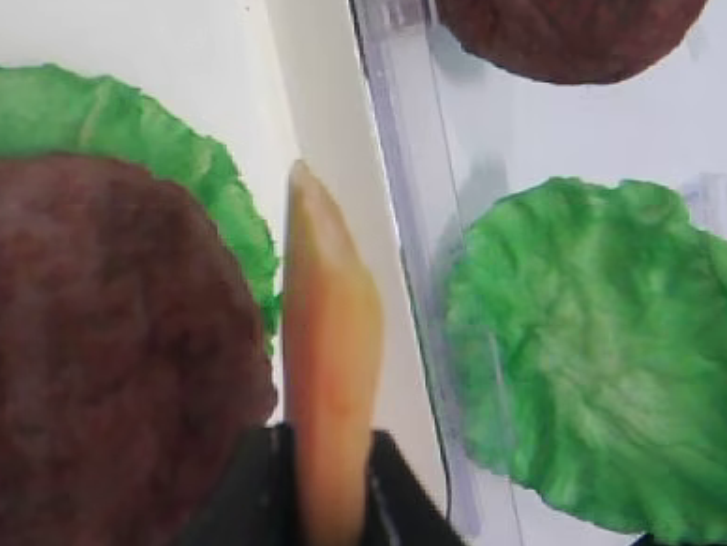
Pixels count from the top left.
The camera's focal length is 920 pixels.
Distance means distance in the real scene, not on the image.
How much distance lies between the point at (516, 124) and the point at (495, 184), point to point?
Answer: I get 0.02m.
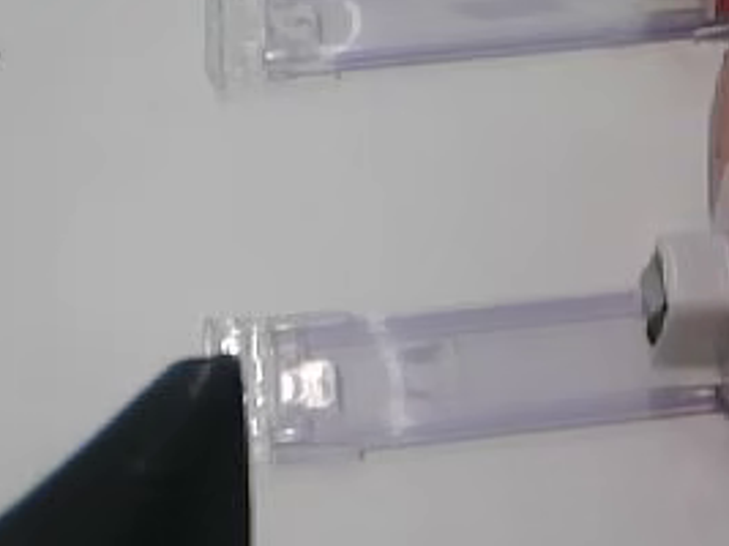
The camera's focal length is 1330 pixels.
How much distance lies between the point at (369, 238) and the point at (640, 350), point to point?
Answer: I get 0.08m.
